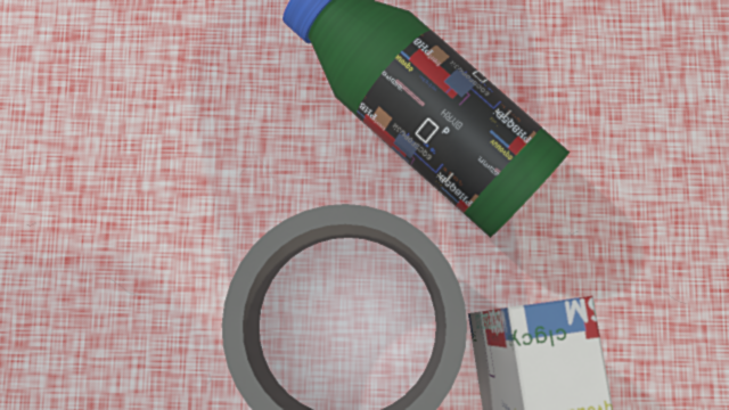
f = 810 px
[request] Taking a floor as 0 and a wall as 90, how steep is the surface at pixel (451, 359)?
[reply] Approximately 0 deg.
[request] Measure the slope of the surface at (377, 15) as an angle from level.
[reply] Approximately 33 deg.
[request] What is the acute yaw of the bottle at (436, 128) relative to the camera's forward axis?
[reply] Approximately 45 deg.
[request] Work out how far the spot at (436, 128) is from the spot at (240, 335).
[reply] Approximately 4.3 in.
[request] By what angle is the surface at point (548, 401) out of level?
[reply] Approximately 0 deg.
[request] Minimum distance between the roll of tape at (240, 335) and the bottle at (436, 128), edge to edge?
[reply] Approximately 0.8 in.
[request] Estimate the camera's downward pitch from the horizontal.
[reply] Approximately 81 deg.
